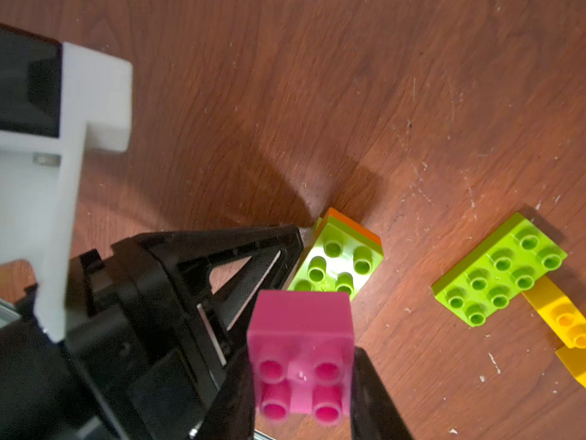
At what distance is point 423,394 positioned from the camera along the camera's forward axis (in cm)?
21.0

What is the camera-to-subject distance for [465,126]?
0.137 m

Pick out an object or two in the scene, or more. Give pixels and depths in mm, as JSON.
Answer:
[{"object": "pink brick", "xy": [300, 321], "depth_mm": 83}, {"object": "loose green brick", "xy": [499, 269], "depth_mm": 148}]

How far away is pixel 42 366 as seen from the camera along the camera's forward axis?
94 millimetres

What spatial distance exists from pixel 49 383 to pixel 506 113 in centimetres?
21.0

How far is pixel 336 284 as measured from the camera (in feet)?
0.508

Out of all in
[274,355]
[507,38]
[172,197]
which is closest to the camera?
[274,355]

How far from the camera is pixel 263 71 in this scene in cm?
14.7

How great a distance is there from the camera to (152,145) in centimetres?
17.7

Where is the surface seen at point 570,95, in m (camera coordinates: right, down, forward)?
(0.132, -0.055, 0.123)

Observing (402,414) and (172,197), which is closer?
(172,197)

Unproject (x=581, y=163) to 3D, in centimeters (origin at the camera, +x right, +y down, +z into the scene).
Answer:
(14.7, -2.7, 13.3)

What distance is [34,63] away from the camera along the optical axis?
3.30 inches

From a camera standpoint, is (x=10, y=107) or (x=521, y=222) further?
(x=521, y=222)

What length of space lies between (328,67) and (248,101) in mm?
47

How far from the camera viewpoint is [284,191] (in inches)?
6.71

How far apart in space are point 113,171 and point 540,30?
0.806 feet

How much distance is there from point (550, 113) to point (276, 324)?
15.7cm
